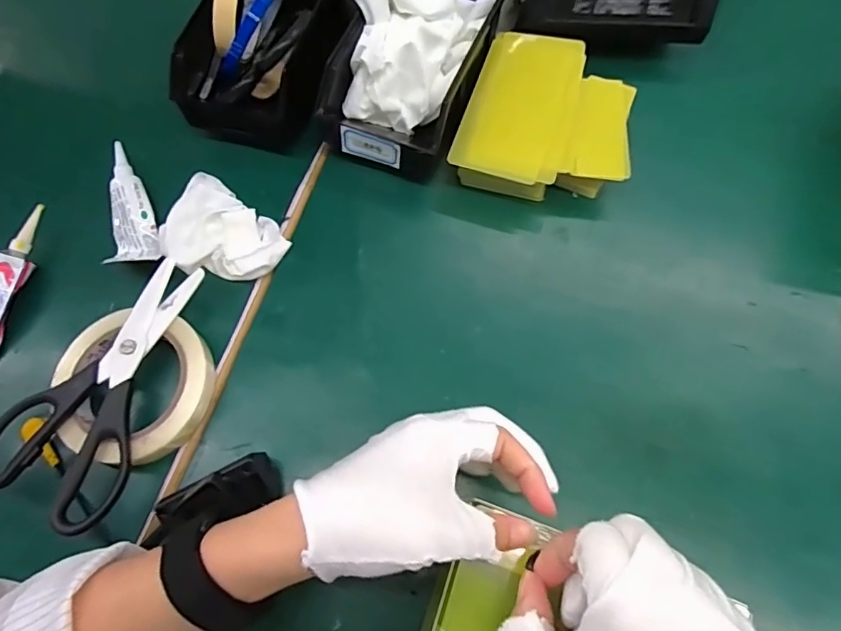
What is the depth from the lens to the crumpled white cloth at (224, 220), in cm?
41.5
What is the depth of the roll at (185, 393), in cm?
37.3
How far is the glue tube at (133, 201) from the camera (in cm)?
44.8
